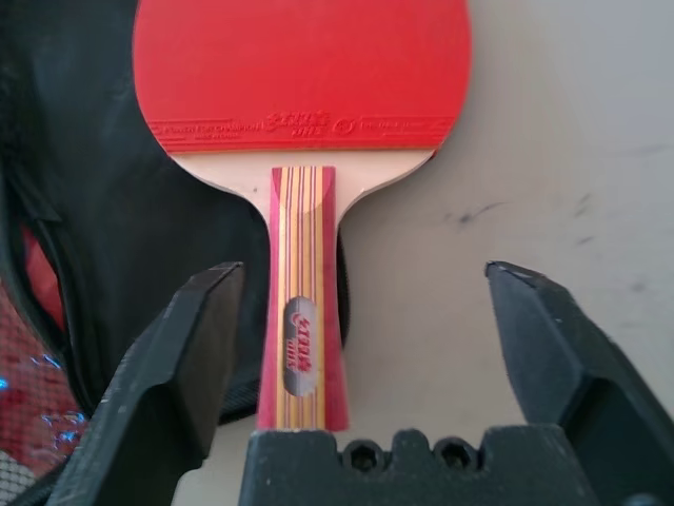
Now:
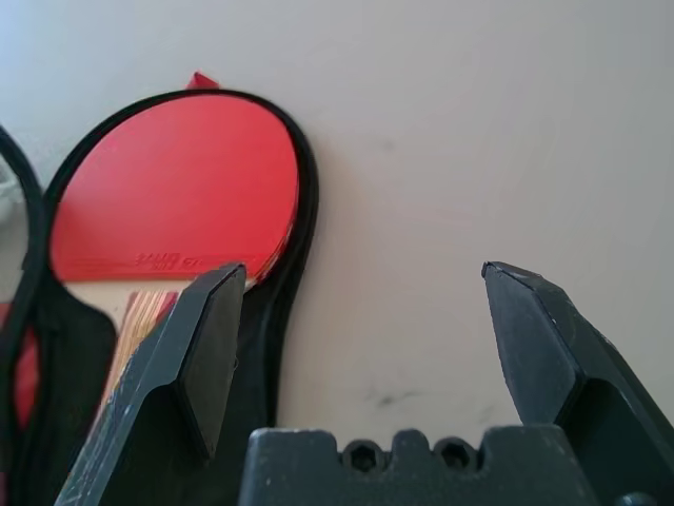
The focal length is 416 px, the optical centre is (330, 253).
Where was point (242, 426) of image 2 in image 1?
hidden
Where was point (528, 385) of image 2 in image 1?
on the gripper
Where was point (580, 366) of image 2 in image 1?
on the gripper
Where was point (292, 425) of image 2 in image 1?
[360, 271]
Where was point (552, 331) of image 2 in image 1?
on the gripper
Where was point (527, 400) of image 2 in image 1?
on the gripper
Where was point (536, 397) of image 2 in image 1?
on the gripper
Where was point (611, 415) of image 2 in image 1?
on the gripper
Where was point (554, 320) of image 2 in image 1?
on the gripper
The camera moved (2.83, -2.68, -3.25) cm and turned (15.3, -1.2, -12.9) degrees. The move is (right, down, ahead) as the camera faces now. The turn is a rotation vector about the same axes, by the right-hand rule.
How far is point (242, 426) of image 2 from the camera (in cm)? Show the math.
In image 1: hidden, so can't triangulate
Estimated depth ≈ 19.3 cm
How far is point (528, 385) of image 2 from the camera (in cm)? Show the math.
In image 1: it moves with the camera, so can't triangulate
Estimated depth ≈ 9.4 cm
